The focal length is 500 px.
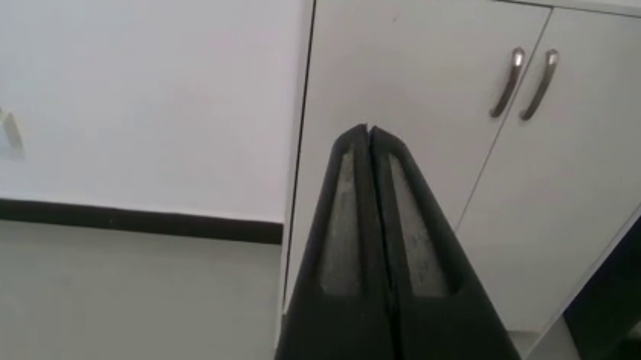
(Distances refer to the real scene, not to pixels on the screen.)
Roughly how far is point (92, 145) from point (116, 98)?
0.154m

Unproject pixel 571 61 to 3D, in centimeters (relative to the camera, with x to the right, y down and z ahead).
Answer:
(31.3, -14.8, 61.4)

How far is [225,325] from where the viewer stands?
115.9 cm

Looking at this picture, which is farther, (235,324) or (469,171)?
(235,324)

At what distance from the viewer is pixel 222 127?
107.2 centimetres

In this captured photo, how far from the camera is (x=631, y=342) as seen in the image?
45.35 inches

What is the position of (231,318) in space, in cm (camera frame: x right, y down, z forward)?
(-20.8, 31.9, 117.2)

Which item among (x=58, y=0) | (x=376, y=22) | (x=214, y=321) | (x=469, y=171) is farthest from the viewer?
(x=214, y=321)

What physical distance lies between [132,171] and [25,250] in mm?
353

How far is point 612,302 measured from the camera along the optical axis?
3.550ft

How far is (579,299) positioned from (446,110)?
0.805 m

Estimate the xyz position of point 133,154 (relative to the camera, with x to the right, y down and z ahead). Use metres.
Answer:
(-0.421, -0.058, 1.128)

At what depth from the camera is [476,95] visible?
64.0 centimetres

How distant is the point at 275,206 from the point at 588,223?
2.264 ft

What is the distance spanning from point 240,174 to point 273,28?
38.0cm

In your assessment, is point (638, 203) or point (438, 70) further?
point (638, 203)

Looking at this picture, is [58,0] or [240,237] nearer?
[58,0]

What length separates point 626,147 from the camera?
70.8cm

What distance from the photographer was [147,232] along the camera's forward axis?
4.236 ft

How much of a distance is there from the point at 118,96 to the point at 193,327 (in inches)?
21.01

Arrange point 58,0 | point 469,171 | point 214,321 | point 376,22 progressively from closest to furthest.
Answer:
point 376,22 < point 469,171 < point 58,0 < point 214,321

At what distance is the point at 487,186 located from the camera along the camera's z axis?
2.502 ft

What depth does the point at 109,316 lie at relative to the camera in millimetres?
1143
